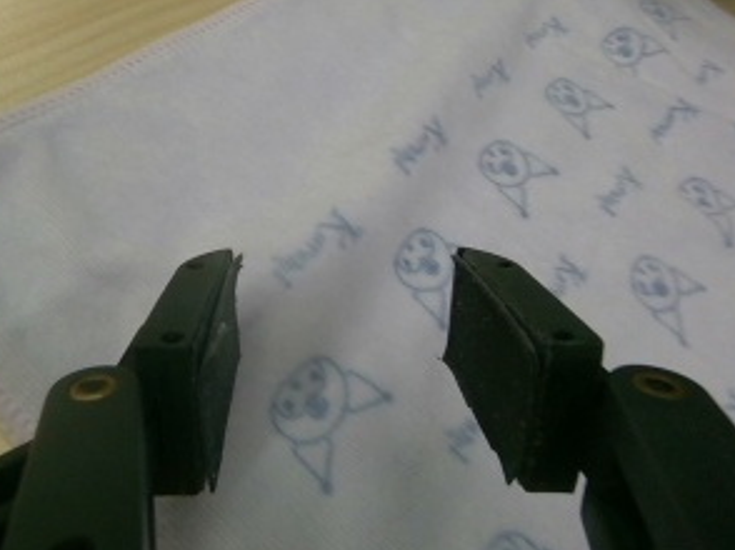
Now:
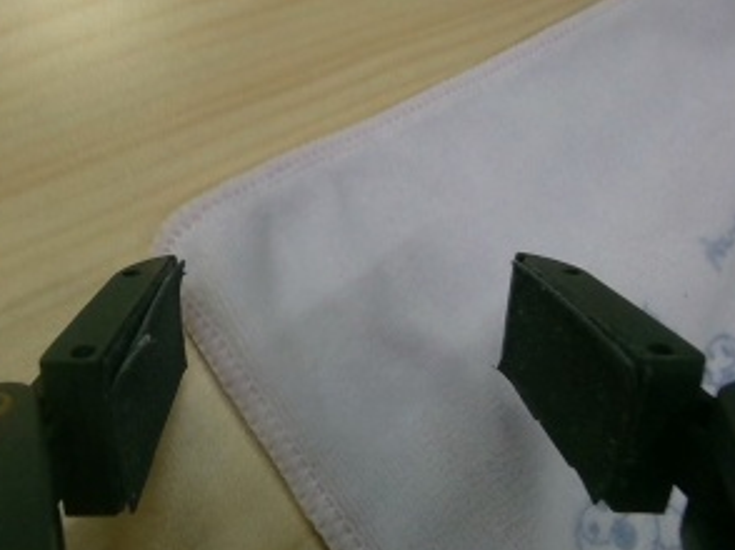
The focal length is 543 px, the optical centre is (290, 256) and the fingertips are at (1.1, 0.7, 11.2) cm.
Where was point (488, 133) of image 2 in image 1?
[210, 78]
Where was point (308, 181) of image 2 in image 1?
[16, 138]
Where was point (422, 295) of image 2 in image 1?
[132, 228]
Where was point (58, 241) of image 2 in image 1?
out of view
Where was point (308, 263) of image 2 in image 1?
[13, 213]
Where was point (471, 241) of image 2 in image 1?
[185, 175]
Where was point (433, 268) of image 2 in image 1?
[145, 203]
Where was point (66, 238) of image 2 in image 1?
out of view
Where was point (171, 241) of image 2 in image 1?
out of view
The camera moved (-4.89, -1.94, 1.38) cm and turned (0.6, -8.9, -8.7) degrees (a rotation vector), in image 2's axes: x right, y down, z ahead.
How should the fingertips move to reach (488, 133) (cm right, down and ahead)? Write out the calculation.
Same point in image 1: (210, 78)
Lens distortion: small
Corrected for the turn = (210, 78) rotated by (-0.6, 8.9, 8.7) degrees = (322, 82)
Shift in x = 322 - 488 = -166 px
Pixels from centre = 322 - 290 = 32 px
Depth = (focal length * move right - pixels from centre * move ahead) / shift = (543 * (-4.89) - 32 * 1.38) / (-166) = (-2655.27 - 44.16) / (-166) = -2699.43 / (-166) = 16.3 cm
Right of the camera = (x - centre x) * depth / focal length = (488 - 290) * 16.3 / 543 = 5.9 cm
Down from the camera = (y - centre y) * depth / focal length = (133 - 256) * 16.3 / 543 = -3.7 cm
Offset = (right, down, depth) - fingertips = (5.9, -3.7, 16.3) - (1.1, 0.7, 11.2) = (4.8, -4.4, 5.1) cm
Between the fingers? no
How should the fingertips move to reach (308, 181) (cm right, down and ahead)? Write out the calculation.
Same point in image 1: (16, 138)
Lens distortion: small
Corrected for the turn = (16, 138) rotated by (-0.6, 8.9, 8.7) degrees = (134, 119)
Shift in x = 134 - 308 = -174 px
Pixels from centre = 134 - 290 = -156 px
Depth = (focal length * move right - pixels from centre * move ahead) / shift = (543 * (-4.89) - (-156) * 1.38) / (-174) = (-2655.27 - (-215.28)) / (-174) = -2439.99 / (-174) = 14.0 cm
Right of the camera = (x - centre x) * depth / focal length = (308 - 290) * 14.0 / 543 = 0.5 cm
Down from the camera = (y - centre y) * depth / focal length = (181 - 256) * 14.0 / 543 = -1.9 cm
Offset = (right, down, depth) - fingertips = (0.5, -1.9, 14.0) - (1.1, 0.7, 11.2) = (-0.6, -2.6, 2.8) cm
Between the fingers? no
